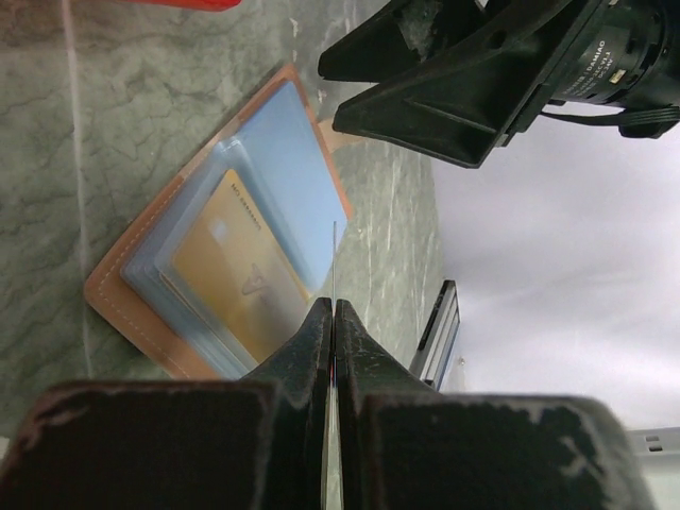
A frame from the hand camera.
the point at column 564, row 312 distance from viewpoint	587 millimetres.
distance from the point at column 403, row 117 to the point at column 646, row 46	127 millimetres.
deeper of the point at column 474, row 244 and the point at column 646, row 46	The point at column 474, row 244.
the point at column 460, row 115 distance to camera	203 millimetres.
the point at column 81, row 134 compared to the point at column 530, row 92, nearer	The point at column 81, row 134.
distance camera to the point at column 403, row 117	203 millimetres.
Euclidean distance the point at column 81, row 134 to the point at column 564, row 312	622 millimetres.
